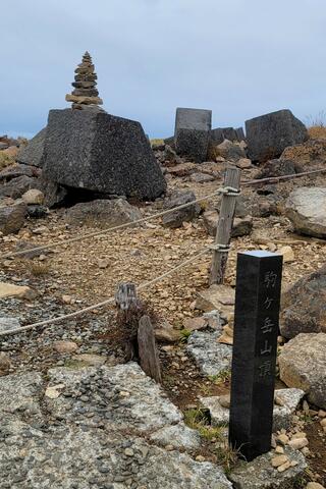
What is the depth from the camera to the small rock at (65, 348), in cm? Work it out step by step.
Edge pixels: (53, 347), (77, 347)
Actual span across the view ≈ 19.7 cm
Span in the image = 77 - 53 = 24 px
Focal length ≈ 520 px
Distance = focal length · actual span / span in the image = 520 · 19.7 / 24 = 426.8 cm
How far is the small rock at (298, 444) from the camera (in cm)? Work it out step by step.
Edge pixels: (289, 445), (308, 442)
Actual span across the view ≈ 12.2 cm
Span in the image = √((308 - 289)² + (445 - 442)²) = 19 px
Distance = focal length · actual span / span in the image = 520 · 12.2 / 19 = 333.9 cm
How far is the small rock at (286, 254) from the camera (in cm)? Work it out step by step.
Edge pixels: (282, 246), (291, 262)
Actual span across the view ≈ 22.3 cm
Span in the image = √((291 - 282)² + (262 - 246)²) = 18 px
Distance = focal length · actual span / span in the image = 520 · 22.3 / 18 = 644.2 cm
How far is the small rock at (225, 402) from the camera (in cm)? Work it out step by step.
Edge pixels: (228, 394), (228, 409)
Actual span across the view ≈ 10.1 cm
Span in the image = 409 - 394 = 15 px
Distance = focal length · actual span / span in the image = 520 · 10.1 / 15 = 350.1 cm
